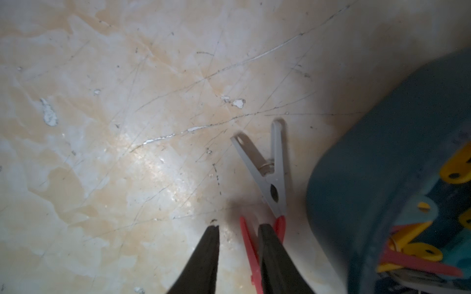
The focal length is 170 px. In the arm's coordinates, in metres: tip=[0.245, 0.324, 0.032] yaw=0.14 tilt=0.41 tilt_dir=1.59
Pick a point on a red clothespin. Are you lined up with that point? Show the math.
Red clothespin: at (247, 244)
Going straight down, the gripper lands at: (236, 221)
Error right in the picture ≈ 0.007 m
Error up in the picture ≈ -0.011 m
Picture right, in the arm's axes = (cos(yaw), sin(yaw)) = (cos(0.14), sin(0.14)) = (0.990, 0.140)
Picture up, in the arm's axes = (-sin(yaw), cos(yaw)) = (-0.140, 0.990)
Move = error right × picture right + error up × picture up = 0.007 × (0.990, 0.140) + (-0.011) × (-0.140, 0.990) = (0.008, -0.010) m
New position = tip + move = (0.245, 0.324) + (0.008, -0.010) = (0.253, 0.314) m
Distance to move = √(0.008² + (-0.010)²) = 0.013 m
Lined up (within 0.02 m)? 0.013 < 0.02, so yes
